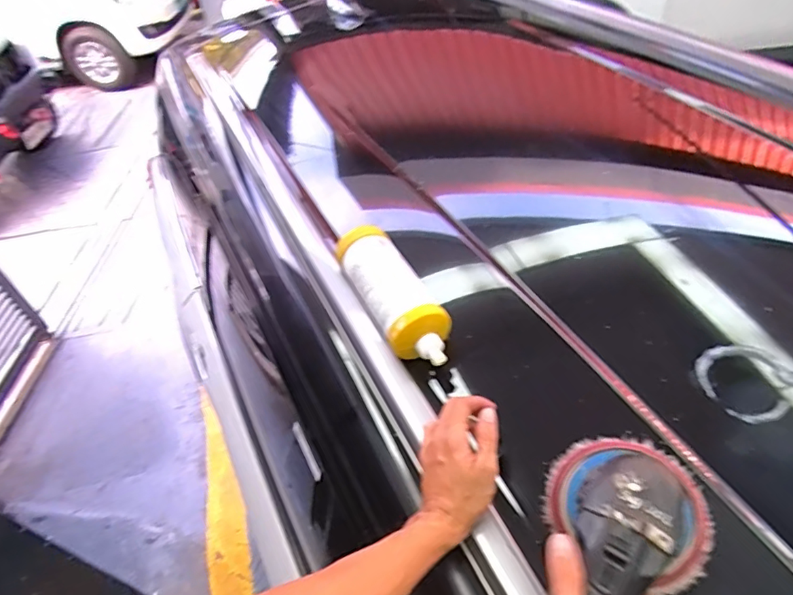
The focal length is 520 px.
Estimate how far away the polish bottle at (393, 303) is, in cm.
72.8
